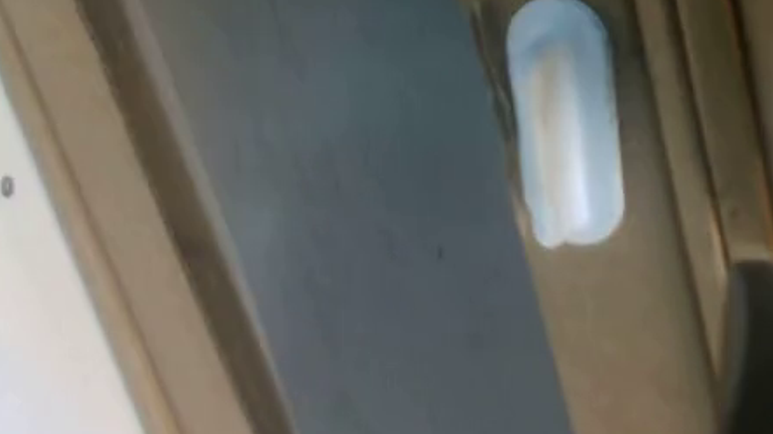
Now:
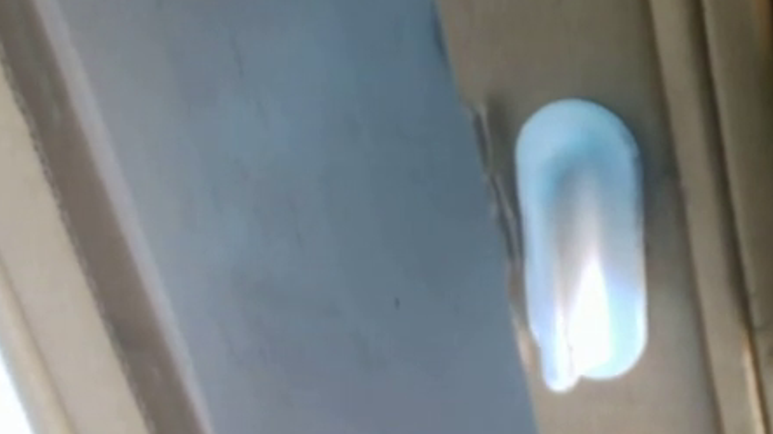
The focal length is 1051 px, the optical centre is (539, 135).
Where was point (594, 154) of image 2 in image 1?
[570, 38]
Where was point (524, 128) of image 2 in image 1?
[512, 21]
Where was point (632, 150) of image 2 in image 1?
[603, 34]
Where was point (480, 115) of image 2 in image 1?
[475, 12]
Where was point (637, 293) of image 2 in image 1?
[614, 163]
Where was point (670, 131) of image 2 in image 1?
[633, 15]
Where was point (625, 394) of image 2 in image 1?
[609, 261]
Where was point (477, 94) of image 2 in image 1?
out of view
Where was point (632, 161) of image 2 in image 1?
[602, 43]
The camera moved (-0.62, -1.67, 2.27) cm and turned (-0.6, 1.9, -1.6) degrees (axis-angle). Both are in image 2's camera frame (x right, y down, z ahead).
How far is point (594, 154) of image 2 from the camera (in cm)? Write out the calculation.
Match in image 1: (570, 38)
Lens distortion: small
Without the rotation = (570, 38) rotated by (0.6, -1.9, 1.6) degrees = (538, 27)
Parallax in y = 27 − 154 = -127 px
Pixels from centre = 27 − 135 = -108 px
Depth = (focal length × move down − pixels from centre × move ahead) ÷ parallax = (1051 × (-1.67) − (-108) × 2.27) ÷ (-127) = (-1755.17 − (-245.16)) ÷ (-127) = -1510.01 ÷ (-127) = 11.9 cm
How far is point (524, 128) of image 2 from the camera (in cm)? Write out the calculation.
Match in image 1: (512, 21)
Lens distortion: small
Without the rotation = (512, 21) rotated by (0.6, -1.9, 1.6) degrees = (480, 8)
Parallax in y = 8 − 128 = -120 px
Pixels from centre = 8 − 135 = -127 px
Depth = (focal length × move down − pixels from centre × move ahead) ÷ parallax = (1051 × (-1.67) − (-127) × 2.27) ÷ (-120) = (-1755.17 − (-288.29)) ÷ (-120) = -1466.88 ÷ (-120) = 12.2 cm
